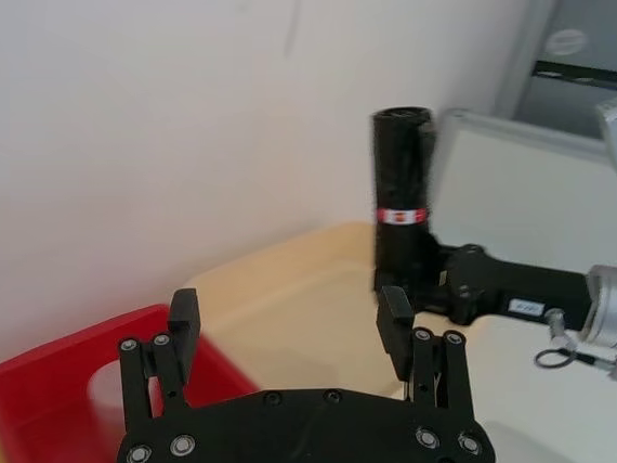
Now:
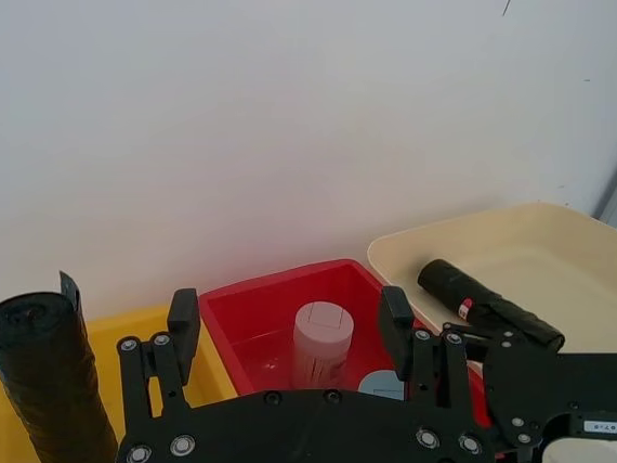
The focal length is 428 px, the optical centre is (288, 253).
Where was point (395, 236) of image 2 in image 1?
[201, 275]
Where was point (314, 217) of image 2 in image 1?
[110, 266]
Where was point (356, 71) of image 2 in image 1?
[126, 116]
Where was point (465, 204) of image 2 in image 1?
[276, 230]
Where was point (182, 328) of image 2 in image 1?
on the gripper
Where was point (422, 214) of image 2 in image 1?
[233, 245]
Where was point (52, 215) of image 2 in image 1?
out of view
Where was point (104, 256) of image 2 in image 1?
out of view
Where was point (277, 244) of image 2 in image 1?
[70, 301]
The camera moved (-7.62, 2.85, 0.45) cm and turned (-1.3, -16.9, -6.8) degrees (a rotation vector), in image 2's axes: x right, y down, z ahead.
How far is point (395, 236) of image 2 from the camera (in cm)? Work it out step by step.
In image 1: (201, 275)
Lens distortion: small
Corrected for the turn = (201, 275) rotated by (1.3, 16.9, 6.8) degrees = (327, 262)
Shift in x = 327 - 395 = -68 px
Pixels from centre = 327 - 288 = 39 px
Depth = (focal length * move right - pixels from centre * move ahead) / shift = (428 * (-7.62) - 39 * 0.45) / (-68) = (-3261.36 - 17.55) / (-68) = -3278.91 / (-68) = 48.2 cm
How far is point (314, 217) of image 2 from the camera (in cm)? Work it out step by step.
In image 1: (110, 266)
Lens distortion: small
Corrected for the turn = (110, 266) rotated by (1.3, 16.9, 6.8) degrees = (245, 243)
Shift in x = 245 - 314 = -69 px
Pixels from centre = 245 - 288 = -43 px
Depth = (focal length * move right - pixels from centre * move ahead) / shift = (428 * (-7.62) - (-43) * 0.45) / (-69) = (-3261.36 - (-19.35)) / (-69) = -3242.01 / (-69) = 47.0 cm
